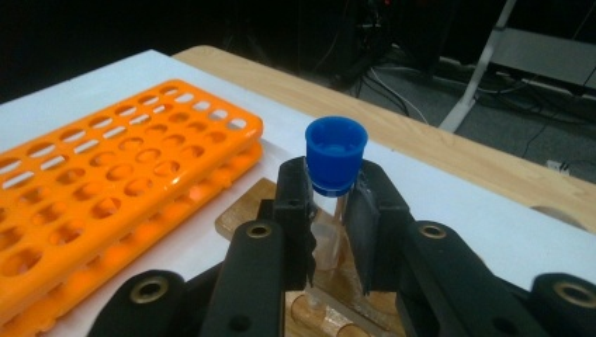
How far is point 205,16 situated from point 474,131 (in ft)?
4.359

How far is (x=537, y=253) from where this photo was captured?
0.734ft

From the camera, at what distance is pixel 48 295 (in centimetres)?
17.1

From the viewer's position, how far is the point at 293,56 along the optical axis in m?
1.459

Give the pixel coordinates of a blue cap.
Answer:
(336, 150)

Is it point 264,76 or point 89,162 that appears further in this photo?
point 264,76

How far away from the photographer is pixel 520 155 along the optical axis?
1.288 m

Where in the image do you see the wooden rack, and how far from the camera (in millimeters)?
[245, 211], 139 millimeters

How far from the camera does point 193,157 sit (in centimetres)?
22.9

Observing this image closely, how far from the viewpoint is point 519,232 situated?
23.6cm

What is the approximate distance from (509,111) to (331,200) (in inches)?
71.13

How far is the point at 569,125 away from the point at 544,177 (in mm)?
1561

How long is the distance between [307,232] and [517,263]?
0.214m

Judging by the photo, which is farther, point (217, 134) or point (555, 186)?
point (555, 186)

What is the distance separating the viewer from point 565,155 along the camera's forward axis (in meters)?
1.293

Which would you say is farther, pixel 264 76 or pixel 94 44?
pixel 94 44

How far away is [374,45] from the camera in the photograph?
5.758 feet

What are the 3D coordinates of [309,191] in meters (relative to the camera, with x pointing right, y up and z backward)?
(0.004, -0.007, -0.087)

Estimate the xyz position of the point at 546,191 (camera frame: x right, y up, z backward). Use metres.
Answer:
(0.243, -0.023, -0.297)
